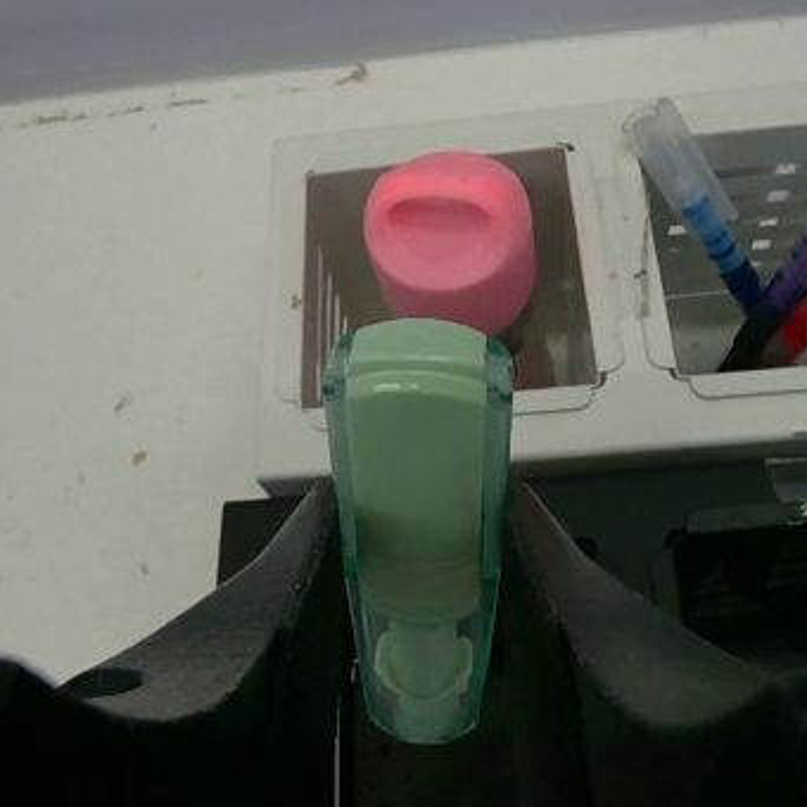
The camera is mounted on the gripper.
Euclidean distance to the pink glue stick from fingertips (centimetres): 9.0
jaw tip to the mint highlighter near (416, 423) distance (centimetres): 3.2
